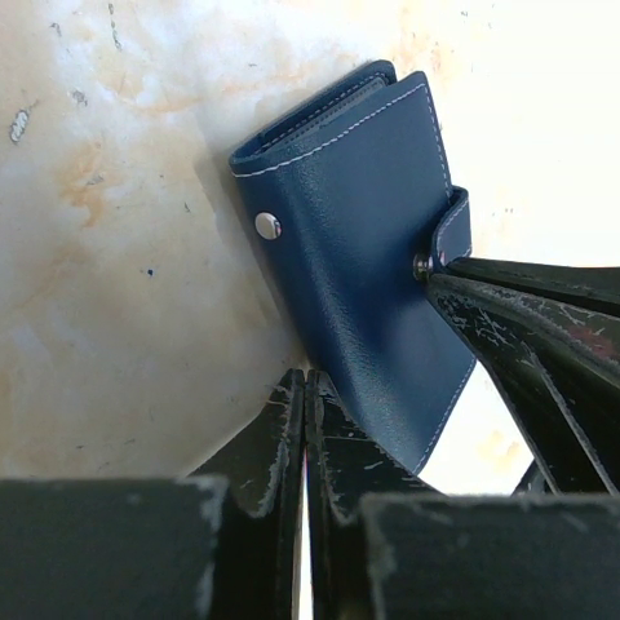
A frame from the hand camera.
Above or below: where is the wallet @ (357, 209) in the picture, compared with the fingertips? Above.
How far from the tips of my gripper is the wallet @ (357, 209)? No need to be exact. 5 cm.
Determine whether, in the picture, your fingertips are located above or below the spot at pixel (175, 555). Above.
